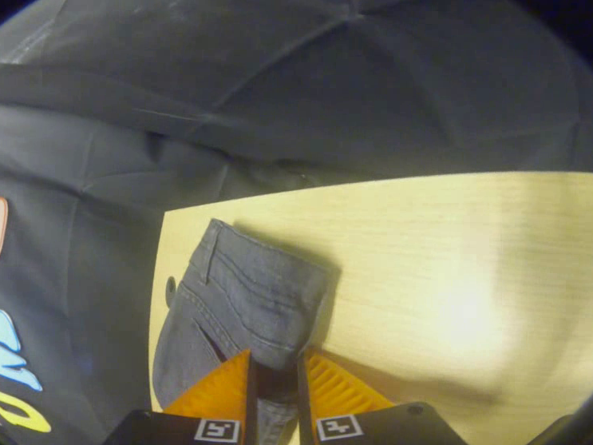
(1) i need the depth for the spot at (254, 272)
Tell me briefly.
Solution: Estimated at 16.7 cm.
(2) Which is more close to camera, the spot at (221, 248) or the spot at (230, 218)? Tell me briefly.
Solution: Looks like the spot at (221, 248).
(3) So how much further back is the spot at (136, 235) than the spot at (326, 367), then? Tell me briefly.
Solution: Around 41.6 cm, I think.
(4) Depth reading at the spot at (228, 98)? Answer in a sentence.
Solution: It's roughly 38.3 cm from the lens.
